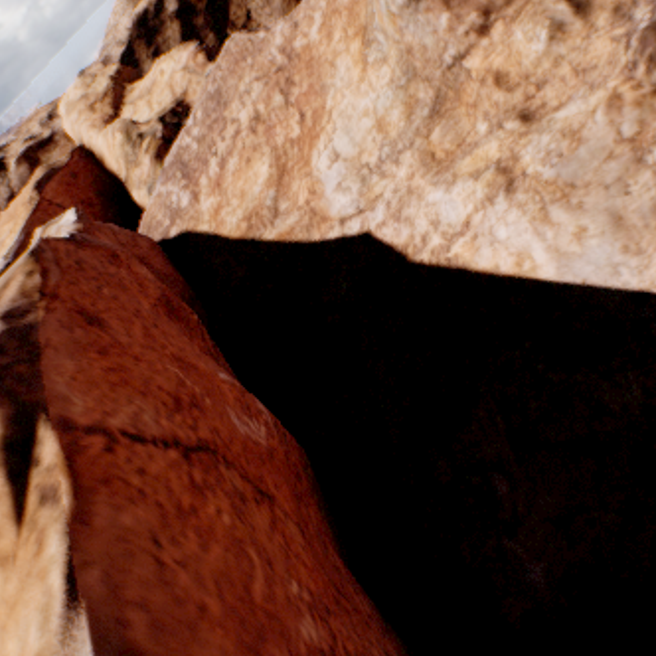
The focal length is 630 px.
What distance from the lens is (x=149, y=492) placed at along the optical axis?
535 centimetres

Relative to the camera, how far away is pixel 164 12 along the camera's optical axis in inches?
1819

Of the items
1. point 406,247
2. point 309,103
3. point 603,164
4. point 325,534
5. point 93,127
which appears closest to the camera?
point 325,534

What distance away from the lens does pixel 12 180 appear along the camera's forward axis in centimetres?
4944

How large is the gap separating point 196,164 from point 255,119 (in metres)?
3.30

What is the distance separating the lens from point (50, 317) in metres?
7.31

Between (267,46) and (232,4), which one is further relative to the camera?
(232,4)

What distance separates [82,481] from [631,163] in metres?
11.9

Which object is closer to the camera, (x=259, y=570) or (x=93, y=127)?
(x=259, y=570)

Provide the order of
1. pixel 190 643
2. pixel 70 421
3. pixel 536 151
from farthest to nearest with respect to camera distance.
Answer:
1. pixel 536 151
2. pixel 70 421
3. pixel 190 643

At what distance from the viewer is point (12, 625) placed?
433cm

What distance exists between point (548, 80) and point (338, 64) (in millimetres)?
8092

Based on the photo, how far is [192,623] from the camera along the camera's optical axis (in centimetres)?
426

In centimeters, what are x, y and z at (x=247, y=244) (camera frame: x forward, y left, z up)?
(2232, 282, 296)

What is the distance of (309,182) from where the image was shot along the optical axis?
20.7 meters

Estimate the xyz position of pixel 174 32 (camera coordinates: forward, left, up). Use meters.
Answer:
(46.68, 11.24, 21.70)

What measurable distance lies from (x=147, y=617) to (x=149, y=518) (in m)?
1.00

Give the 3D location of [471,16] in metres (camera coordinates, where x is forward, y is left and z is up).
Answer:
(16.80, -3.81, 8.27)

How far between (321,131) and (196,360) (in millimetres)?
13684

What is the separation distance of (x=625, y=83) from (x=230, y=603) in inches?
519

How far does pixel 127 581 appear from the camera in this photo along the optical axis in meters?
4.27

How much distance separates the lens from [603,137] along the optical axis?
1302cm

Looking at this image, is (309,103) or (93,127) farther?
(93,127)
